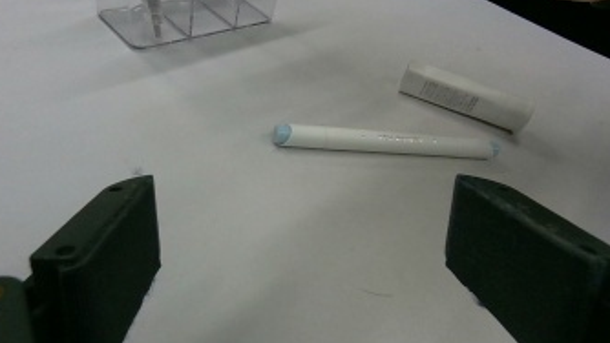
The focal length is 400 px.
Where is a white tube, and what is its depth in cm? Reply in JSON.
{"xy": [435, 84], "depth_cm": 28.1}
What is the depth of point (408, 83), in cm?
28.8
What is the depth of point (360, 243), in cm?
18.9
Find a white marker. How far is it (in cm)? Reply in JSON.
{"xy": [305, 137], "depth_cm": 22.2}
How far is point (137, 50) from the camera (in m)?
0.264
